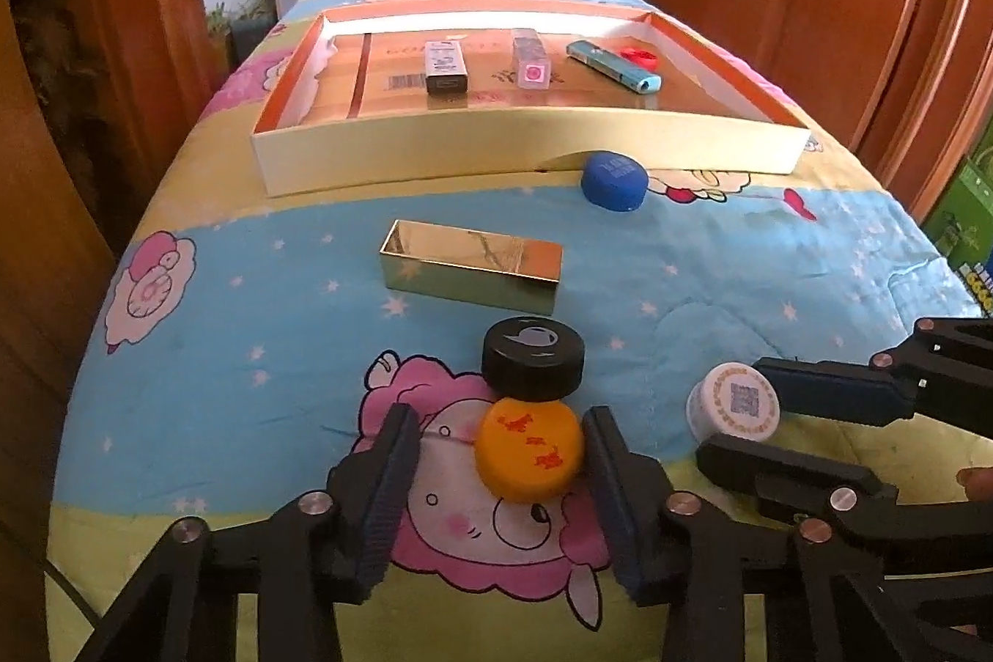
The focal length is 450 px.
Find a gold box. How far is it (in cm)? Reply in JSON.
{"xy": [473, 270], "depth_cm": 14.5}
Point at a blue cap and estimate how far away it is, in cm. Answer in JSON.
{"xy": [613, 180], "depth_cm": 18.9}
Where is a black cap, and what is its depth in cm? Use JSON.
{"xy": [533, 358], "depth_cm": 12.1}
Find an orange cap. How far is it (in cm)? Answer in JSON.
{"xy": [529, 446], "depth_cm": 11.3}
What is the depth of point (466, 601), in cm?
9.5
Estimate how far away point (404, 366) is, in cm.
13.8
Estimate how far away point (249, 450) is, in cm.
11.3
